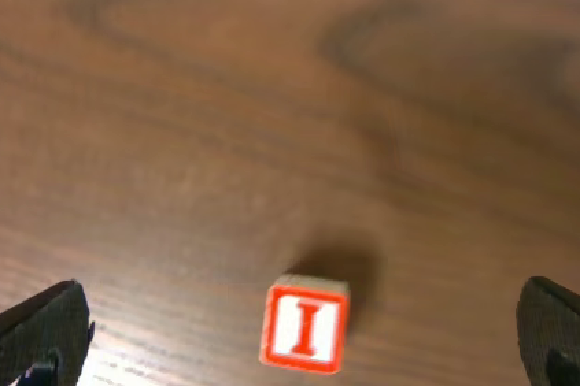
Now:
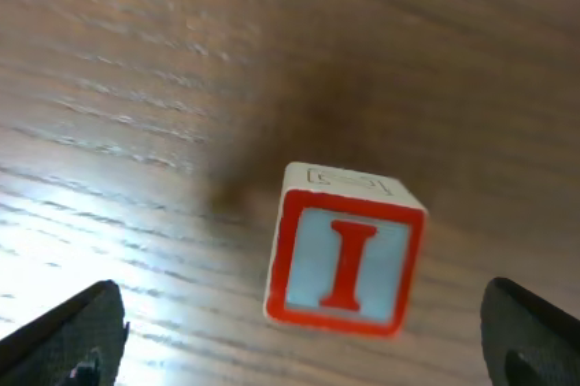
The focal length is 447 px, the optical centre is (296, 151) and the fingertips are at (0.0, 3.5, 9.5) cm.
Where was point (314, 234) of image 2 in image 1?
[287, 311]
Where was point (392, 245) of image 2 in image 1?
[330, 316]
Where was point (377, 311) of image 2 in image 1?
[324, 355]
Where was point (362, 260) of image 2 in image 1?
[314, 325]
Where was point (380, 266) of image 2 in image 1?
[324, 328]
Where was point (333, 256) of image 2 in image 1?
[298, 323]
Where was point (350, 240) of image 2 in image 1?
[306, 313]
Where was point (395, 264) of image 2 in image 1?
[332, 326]
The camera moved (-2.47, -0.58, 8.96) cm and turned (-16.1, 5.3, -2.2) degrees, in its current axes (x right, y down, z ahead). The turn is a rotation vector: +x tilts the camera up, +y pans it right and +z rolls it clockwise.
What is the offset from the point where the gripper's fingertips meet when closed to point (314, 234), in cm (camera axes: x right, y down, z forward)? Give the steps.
In image 1: (287, 311)
Lens distortion: small
Without the rotation = (287, 311) rotated by (16.1, -5.3, 2.2) degrees = (243, 178)
Parallax in x = 243 - 314 = -71 px
Pixels from centre = 243 - 296 = -53 px
Depth = (focal length * move right - pixels from centre * move ahead) / parallax = (447 * (-2.47) - (-53) * 8.96) / (-71) = (-1104.09 - (-474.88)) / (-71) = -629.21 / (-71) = 8.9 cm
Right of the camera = (x - centre x) * depth / focal length = (314 - 296) * 8.9 / 447 = 0.4 cm
Down from the camera = (y - centre y) * depth / focal length = (234 - 151) * 8.9 / 447 = 1.7 cm
Offset = (right, down, depth) - fingertips = (0.4, 1.7, 8.9) - (0.0, 3.5, 9.5) = (0.4, -1.8, -0.6) cm
Would the fingertips close on that exact spot? no
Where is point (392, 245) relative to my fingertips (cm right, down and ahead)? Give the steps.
In image 1: (330, 316)
Lens distortion: small
Without the rotation = (330, 316) rotated by (16.1, -5.3, 2.2) degrees = (284, 184)
Parallax in x = 284 - 392 = -108 px
Pixels from centre = 284 - 296 = -12 px
Depth = (focal length * move right - pixels from centre * move ahead) / parallax = (447 * (-2.47) - (-12) * 8.96) / (-108) = (-1104.09 - (-107.52)) / (-108) = -996.57 / (-108) = 9.2 cm
Right of the camera = (x - centre x) * depth / focal length = (392 - 296) * 9.2 / 447 = 2.0 cm
Down from the camera = (y - centre y) * depth / focal length = (245 - 151) * 9.2 / 447 = 1.9 cm
Offset = (right, down, depth) - fingertips = (2.0, 1.9, 9.2) - (0.0, 3.5, 9.5) = (2.0, -1.6, -0.3) cm
Would the fingertips close on that exact spot? maybe
